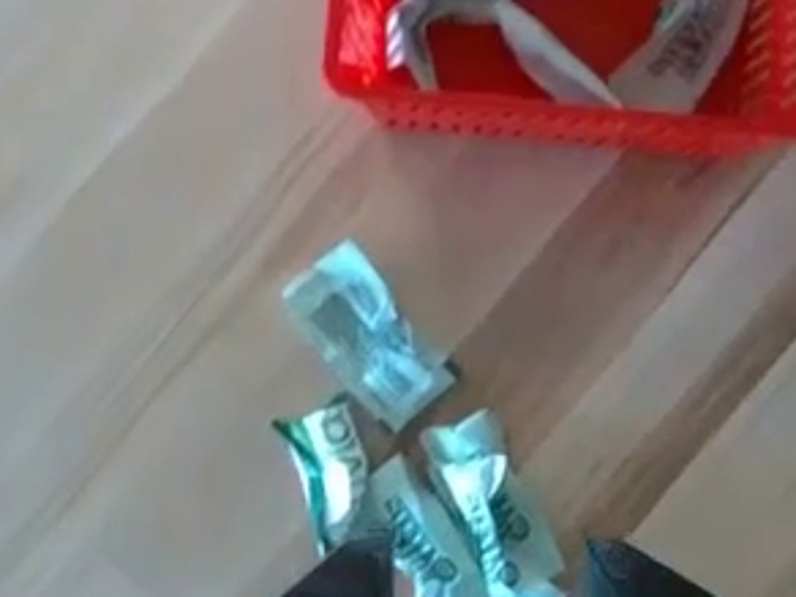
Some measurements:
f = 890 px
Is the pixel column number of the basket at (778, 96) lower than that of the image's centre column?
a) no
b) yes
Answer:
a) no
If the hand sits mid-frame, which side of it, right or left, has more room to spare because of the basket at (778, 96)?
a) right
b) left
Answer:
b) left
